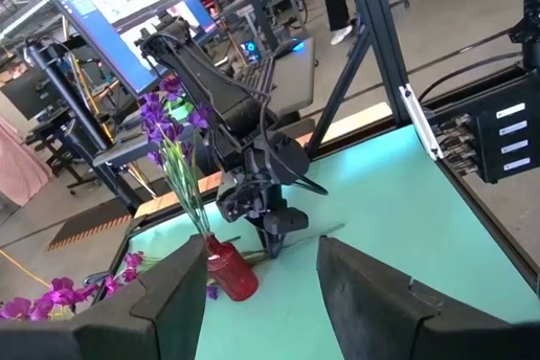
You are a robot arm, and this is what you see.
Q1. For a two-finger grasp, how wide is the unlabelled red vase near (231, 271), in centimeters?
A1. My estimate is 5.4 centimeters.

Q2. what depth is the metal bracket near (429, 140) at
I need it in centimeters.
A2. Roughly 60.0 centimeters.

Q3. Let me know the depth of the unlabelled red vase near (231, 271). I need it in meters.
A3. 0.533 meters or so.

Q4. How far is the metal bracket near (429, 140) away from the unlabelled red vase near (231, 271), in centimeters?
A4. roughly 41.9 centimeters

